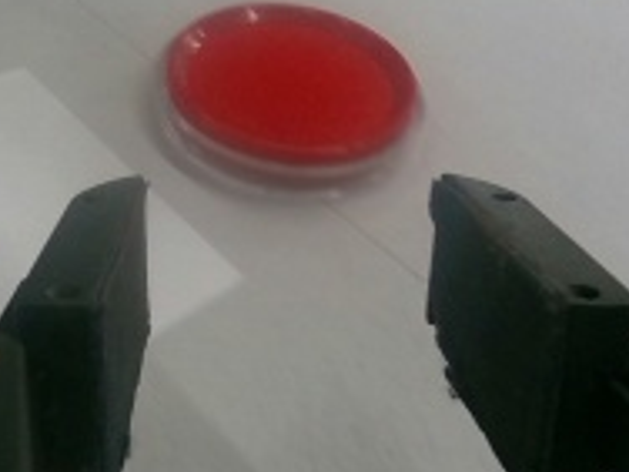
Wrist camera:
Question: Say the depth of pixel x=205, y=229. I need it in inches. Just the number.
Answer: 7.4

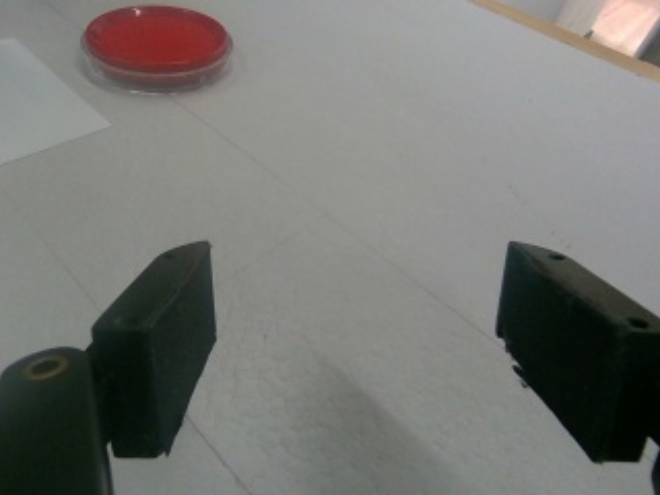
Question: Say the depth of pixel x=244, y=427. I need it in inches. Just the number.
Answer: 5.0

